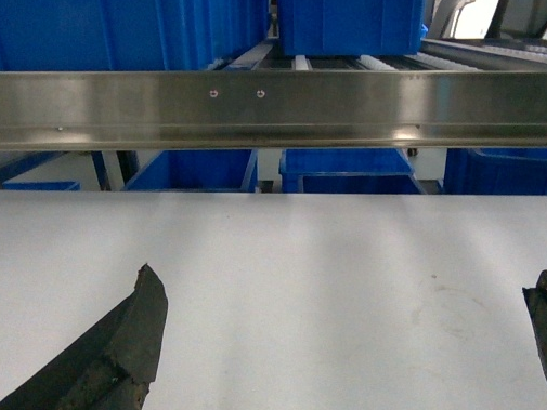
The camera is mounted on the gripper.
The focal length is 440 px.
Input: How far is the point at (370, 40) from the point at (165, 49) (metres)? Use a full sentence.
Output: The distance from the point at (370, 40) to the point at (165, 49) is 0.581 m.
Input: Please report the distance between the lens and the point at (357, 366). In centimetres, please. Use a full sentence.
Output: Seen from the camera, the point at (357, 366) lies at a depth of 37.9 cm.
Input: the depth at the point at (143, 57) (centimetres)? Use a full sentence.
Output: The camera sees the point at (143, 57) at a depth of 53.4 cm.
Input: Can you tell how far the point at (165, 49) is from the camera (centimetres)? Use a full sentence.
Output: The point at (165, 49) is at a depth of 52.1 cm.
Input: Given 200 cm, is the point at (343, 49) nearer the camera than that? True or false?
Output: true
